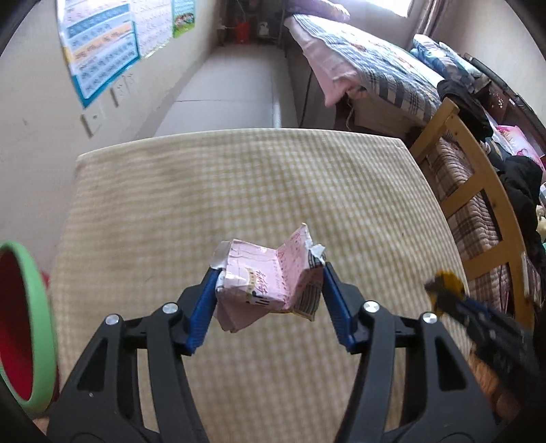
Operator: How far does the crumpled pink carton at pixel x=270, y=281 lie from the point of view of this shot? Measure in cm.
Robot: 10.4 cm
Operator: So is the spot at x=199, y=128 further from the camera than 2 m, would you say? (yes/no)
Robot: no
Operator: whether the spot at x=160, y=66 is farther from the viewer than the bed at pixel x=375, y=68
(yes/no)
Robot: yes
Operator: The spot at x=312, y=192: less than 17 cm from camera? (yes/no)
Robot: no
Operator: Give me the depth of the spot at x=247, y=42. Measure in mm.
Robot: 1725 mm
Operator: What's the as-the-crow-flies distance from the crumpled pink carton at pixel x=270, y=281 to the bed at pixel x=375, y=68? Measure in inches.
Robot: 22.8 in
